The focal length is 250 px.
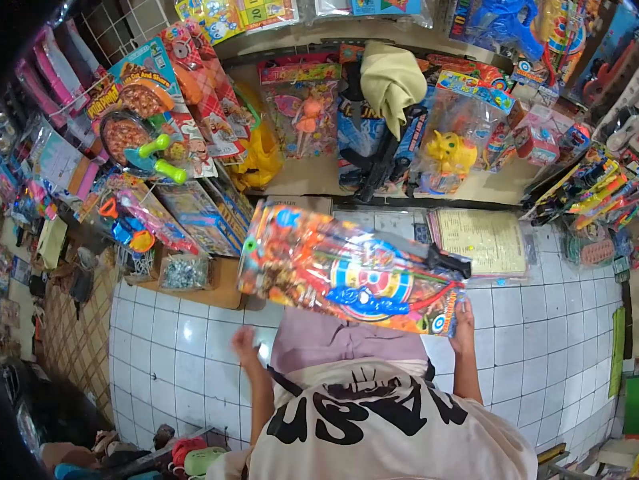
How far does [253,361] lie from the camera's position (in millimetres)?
378

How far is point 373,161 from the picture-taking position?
73.5 centimetres

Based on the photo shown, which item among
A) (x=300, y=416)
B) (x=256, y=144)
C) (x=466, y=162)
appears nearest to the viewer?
(x=300, y=416)

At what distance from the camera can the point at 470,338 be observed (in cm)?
41.8

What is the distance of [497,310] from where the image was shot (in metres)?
0.92

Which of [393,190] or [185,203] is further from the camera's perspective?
[393,190]

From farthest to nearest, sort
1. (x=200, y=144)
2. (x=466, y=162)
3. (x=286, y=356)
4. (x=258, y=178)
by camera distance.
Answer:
1. (x=258, y=178)
2. (x=466, y=162)
3. (x=286, y=356)
4. (x=200, y=144)

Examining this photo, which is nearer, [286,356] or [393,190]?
[286,356]

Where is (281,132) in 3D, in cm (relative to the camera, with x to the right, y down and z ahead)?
(-11.7, -31.9, 67.7)

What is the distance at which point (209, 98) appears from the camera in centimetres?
30.2

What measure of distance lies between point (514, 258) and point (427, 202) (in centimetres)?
56.3

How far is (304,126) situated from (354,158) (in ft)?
0.68

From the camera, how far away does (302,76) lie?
0.49m

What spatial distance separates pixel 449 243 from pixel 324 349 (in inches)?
33.53

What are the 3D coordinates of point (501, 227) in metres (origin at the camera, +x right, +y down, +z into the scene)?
(0.950, -0.077, 1.032)

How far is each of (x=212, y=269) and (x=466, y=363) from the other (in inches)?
37.89

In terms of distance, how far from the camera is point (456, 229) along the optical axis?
105.6 cm

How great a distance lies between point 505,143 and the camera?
0.61 m

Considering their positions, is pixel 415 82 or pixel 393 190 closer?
pixel 415 82

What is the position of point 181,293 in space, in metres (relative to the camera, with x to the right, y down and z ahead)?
(-0.606, 0.223, 0.933)

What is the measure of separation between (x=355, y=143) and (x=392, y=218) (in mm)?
575

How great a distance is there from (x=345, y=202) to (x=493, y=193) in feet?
2.38

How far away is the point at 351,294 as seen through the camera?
1.444 ft
